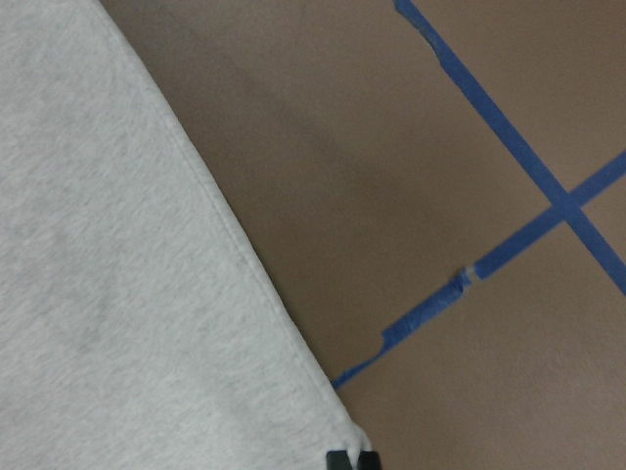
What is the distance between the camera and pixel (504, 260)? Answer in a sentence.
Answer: The camera is 0.238 metres from pixel (504, 260).
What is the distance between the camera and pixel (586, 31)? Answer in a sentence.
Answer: The camera is 0.243 metres from pixel (586, 31).
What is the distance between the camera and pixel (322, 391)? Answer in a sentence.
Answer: The camera is 0.199 metres from pixel (322, 391).
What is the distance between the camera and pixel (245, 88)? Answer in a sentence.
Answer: The camera is 0.254 metres from pixel (245, 88).
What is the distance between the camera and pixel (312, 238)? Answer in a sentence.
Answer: The camera is 0.246 metres from pixel (312, 238).
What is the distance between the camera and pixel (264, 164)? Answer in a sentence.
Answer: The camera is 0.250 metres from pixel (264, 164).
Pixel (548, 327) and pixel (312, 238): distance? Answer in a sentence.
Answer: It's about 0.131 metres.
